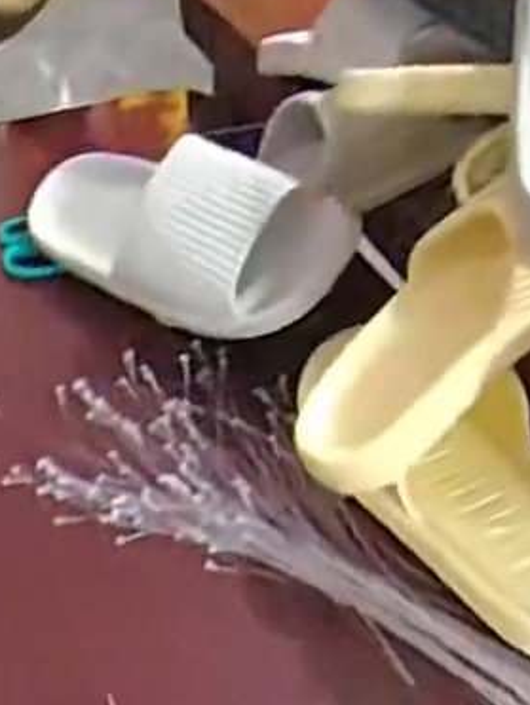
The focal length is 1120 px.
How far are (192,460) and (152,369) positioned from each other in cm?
9.7

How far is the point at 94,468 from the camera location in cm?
68.1

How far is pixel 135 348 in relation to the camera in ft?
2.557

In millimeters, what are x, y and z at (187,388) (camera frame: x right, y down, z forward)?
(-51, 24, 730)

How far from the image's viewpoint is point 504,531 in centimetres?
63.4

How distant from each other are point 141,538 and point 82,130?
2.012 feet

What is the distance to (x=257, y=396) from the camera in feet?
2.433

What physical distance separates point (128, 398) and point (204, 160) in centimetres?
16.2

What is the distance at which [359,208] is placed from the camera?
2.426ft

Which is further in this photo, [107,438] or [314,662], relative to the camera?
[107,438]

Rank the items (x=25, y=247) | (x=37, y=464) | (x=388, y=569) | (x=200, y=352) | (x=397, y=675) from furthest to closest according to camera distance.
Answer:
(x=25, y=247) → (x=200, y=352) → (x=37, y=464) → (x=388, y=569) → (x=397, y=675)

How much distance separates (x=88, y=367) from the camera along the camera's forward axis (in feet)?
2.503

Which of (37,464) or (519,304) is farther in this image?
(37,464)

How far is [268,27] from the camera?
40.24 inches

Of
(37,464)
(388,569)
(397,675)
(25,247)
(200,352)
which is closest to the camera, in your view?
(397,675)

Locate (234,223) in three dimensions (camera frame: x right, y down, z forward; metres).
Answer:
(-0.019, -0.082, 0.722)

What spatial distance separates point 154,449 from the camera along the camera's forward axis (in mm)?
691

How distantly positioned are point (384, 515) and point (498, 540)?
7.1cm

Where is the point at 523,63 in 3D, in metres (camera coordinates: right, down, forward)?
(0.123, -0.137, 0.540)

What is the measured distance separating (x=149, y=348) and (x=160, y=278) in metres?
0.062

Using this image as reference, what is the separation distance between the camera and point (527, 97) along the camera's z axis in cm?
53.0

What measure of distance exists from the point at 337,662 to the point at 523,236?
22.6 cm

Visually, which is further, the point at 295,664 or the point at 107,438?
the point at 107,438
